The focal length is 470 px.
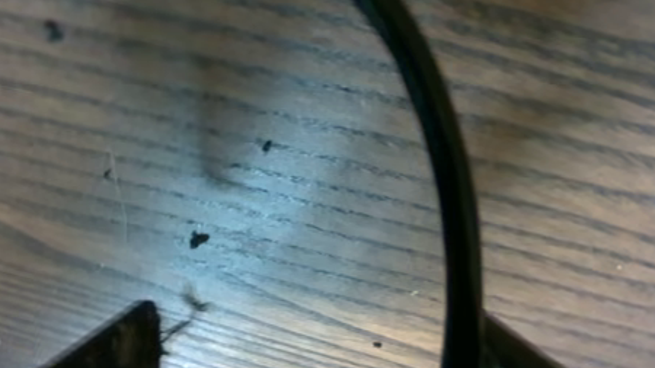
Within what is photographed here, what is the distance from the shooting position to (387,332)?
5.48 inches

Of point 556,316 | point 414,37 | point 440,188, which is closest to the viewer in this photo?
point 414,37

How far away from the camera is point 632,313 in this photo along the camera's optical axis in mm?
130

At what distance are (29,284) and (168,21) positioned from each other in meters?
0.094

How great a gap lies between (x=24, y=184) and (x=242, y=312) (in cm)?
6.6

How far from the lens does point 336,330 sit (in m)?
0.140

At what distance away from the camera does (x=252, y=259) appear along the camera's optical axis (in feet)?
0.405

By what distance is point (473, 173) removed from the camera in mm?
104

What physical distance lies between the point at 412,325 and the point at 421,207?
1.71 inches

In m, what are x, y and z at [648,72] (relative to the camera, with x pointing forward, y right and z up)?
(0.089, 0.060, 0.021)

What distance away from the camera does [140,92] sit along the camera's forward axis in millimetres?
95

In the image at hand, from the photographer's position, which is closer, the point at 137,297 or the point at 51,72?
the point at 51,72

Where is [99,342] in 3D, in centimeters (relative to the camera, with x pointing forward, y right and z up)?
(7.4, -3.5, -2.5)

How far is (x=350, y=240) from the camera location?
0.118 metres

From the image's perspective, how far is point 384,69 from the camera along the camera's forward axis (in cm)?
9.1

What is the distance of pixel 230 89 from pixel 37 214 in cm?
6.4

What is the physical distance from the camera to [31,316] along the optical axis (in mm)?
143

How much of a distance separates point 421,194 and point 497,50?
0.117 feet

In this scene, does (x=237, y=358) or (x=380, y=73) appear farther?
(x=237, y=358)

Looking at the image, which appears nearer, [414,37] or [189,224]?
[414,37]

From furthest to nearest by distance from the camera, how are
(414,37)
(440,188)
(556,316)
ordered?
(556,316) > (440,188) > (414,37)

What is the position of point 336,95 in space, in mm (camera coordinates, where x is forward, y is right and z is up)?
(94, 2, 18)

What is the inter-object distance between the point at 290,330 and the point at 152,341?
5.6 cm
